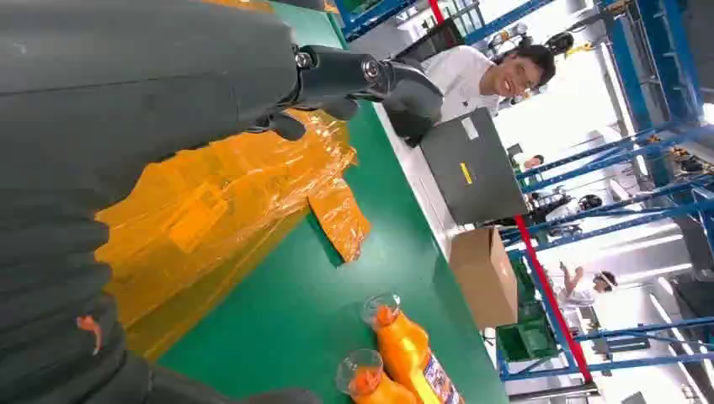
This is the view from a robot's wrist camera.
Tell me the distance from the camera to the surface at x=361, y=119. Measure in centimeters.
82.8 centimetres from the camera.
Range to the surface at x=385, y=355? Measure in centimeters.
The depth is 51.8 centimetres.
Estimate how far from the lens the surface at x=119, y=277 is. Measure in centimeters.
I'd say 26.1 centimetres.
